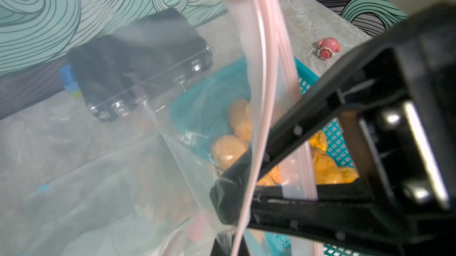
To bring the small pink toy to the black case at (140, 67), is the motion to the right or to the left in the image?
left

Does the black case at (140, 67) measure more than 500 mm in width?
No.

